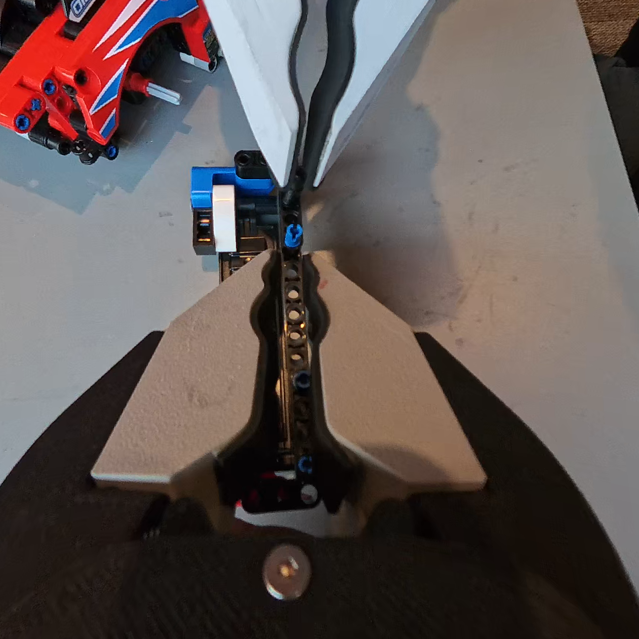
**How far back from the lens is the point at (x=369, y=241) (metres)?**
roughly 0.167 m

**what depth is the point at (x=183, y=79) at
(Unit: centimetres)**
roughly 18.0 cm

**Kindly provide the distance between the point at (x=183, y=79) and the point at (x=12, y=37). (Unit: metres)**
roughly 0.070 m

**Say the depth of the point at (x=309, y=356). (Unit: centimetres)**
roughly 13.1 cm

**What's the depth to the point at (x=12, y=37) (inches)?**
roughly 5.0 in

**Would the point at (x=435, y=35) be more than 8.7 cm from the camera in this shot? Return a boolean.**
true

